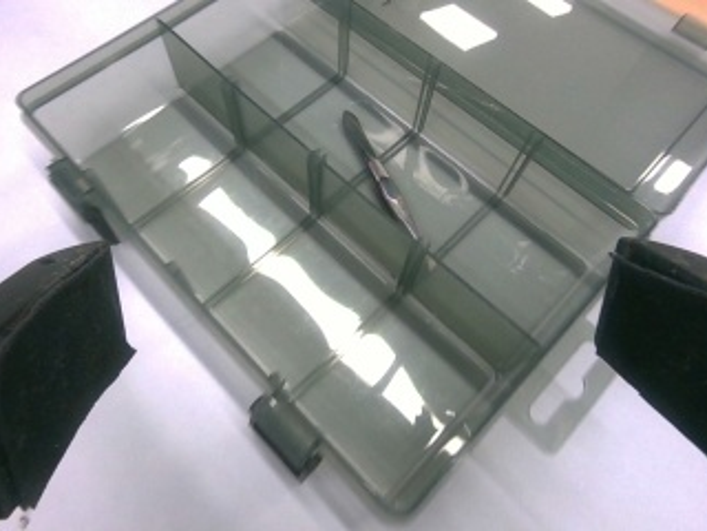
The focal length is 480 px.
Q: Of the spot at (257, 209) and the spot at (252, 505), which one is farther from the camera?
(A) the spot at (257, 209) (B) the spot at (252, 505)
A: A
Q: How far back from the lens is the spot at (478, 496)?
(A) 3.9 cm (B) 33.6 cm (C) 16.3 cm (D) 7.9 cm
A: C
Q: Is the spot at (529, 113) nearer the camera than the spot at (610, 375), or is it the reverse?
(A) the spot at (529, 113) (B) the spot at (610, 375)
A: B
